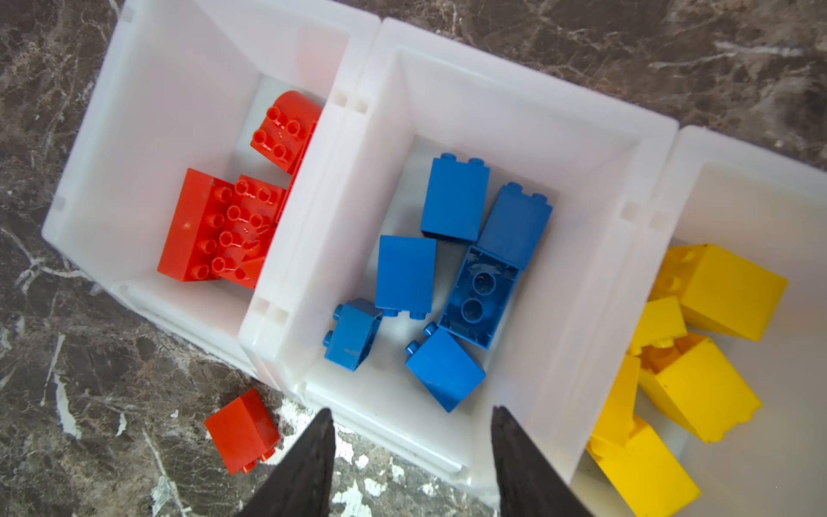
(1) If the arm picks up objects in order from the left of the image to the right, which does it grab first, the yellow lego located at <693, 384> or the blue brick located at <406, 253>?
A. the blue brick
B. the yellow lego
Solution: A. the blue brick
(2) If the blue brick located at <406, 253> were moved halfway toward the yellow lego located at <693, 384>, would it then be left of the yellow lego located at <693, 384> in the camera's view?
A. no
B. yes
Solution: B. yes
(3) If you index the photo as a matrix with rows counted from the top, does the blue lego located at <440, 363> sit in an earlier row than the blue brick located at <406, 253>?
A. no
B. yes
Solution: A. no
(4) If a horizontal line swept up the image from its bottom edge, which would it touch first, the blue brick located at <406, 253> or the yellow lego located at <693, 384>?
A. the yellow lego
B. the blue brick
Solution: A. the yellow lego
